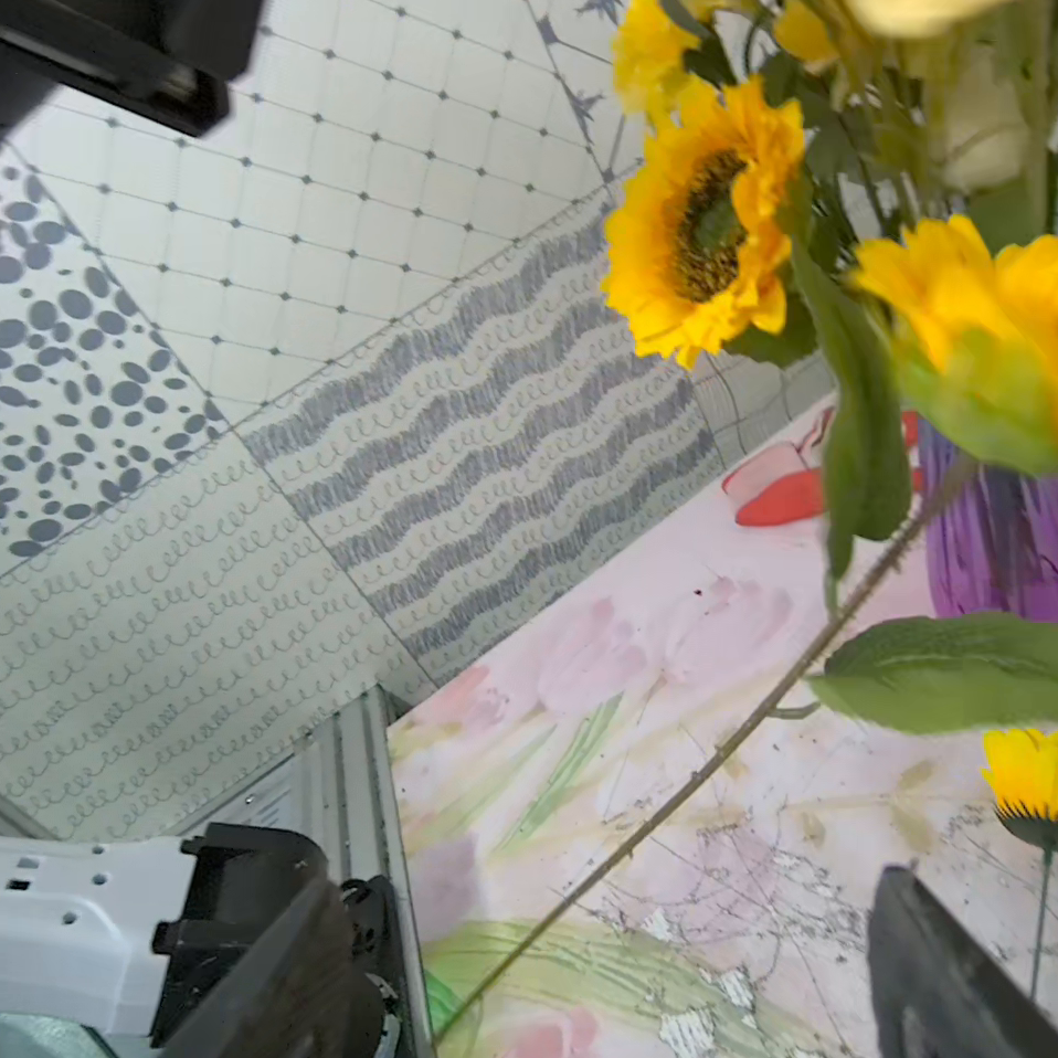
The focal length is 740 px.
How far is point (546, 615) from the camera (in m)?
0.654
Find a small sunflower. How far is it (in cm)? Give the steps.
Pixel: (700, 247)
Endpoints: (686, 367), (715, 94)
Size in the image = sqrt((715 - 686)^2 + (367 - 94)^2) = 275 px
Physical size ≈ 8.7 cm
Depth = focal length * physical size / size in the image = 740 * 8.7 / 275 = 23.4 cm
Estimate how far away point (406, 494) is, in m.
0.645
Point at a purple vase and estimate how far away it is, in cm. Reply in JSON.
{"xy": [1039, 547], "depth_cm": 34.8}
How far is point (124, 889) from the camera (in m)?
0.340
